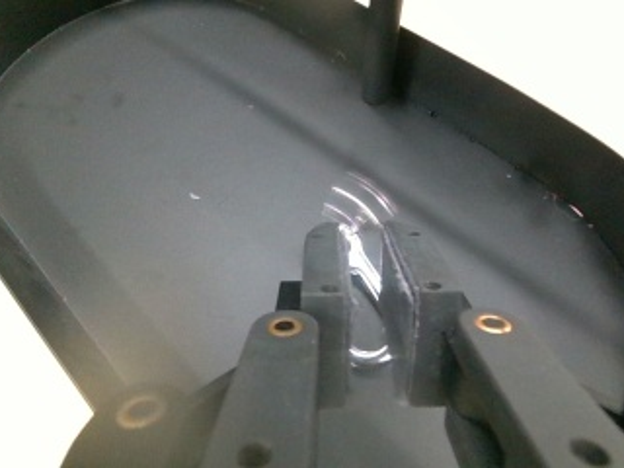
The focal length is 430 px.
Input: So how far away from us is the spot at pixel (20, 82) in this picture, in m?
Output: 0.197 metres
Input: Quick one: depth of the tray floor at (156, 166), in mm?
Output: 170 millimetres
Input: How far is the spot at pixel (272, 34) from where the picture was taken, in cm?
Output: 20.4 centimetres
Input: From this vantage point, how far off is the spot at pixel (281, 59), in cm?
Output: 19.6 centimetres
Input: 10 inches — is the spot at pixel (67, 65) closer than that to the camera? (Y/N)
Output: Y
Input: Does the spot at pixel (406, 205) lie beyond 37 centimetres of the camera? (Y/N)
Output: N
